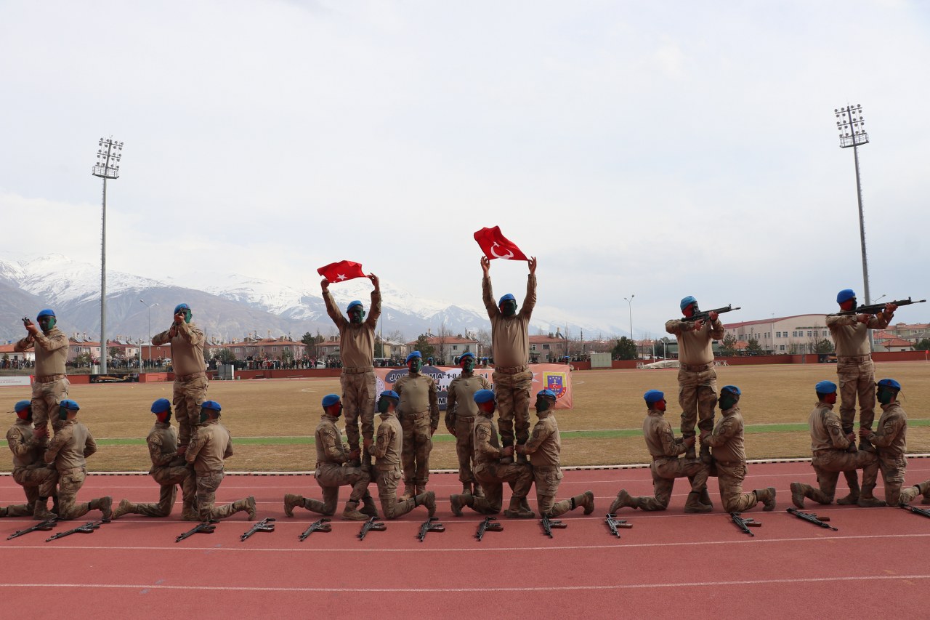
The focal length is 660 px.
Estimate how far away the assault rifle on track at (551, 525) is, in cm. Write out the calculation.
Endpoints: (541, 524), (567, 524)
Real size ≈ 33.9 cm
Size in the image = 567 − 541 = 26 px
Depth = focal length × real size / size in the image = 660 × 33.9 / 26 = 860.5 cm
